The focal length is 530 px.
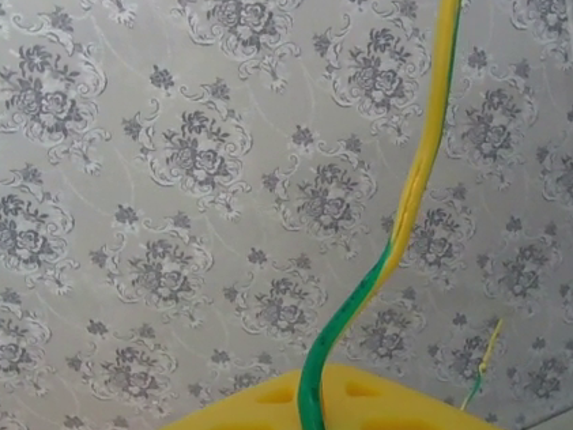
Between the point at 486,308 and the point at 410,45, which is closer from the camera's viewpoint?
the point at 410,45

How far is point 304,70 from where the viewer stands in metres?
0.299

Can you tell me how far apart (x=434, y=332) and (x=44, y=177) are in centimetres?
29.7

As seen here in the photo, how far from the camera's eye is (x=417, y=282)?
0.385 metres

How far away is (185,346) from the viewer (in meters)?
0.378

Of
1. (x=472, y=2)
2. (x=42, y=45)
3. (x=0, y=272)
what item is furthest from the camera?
(x=0, y=272)

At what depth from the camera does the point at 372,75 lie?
0.306 meters

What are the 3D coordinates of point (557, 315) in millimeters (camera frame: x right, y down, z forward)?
(222, 82, 427)

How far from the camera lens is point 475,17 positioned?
0.981ft

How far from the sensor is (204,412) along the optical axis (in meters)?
0.076

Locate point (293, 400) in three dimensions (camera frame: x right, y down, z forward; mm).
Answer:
(1, 27, 80)

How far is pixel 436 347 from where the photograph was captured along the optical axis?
42.0 centimetres

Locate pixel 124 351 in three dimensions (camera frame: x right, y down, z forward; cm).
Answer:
(-11.0, 9.3, 37.2)

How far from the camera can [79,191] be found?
31.3 cm

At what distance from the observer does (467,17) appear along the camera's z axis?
11.75 inches

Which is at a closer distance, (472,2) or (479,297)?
(472,2)

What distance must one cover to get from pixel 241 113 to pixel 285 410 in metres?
0.246

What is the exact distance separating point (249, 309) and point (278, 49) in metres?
0.178

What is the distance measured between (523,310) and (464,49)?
0.223 meters

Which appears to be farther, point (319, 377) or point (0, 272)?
point (0, 272)

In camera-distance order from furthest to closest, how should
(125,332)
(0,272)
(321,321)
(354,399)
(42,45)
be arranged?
(321,321) > (125,332) > (0,272) > (42,45) > (354,399)

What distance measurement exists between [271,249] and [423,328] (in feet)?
0.473
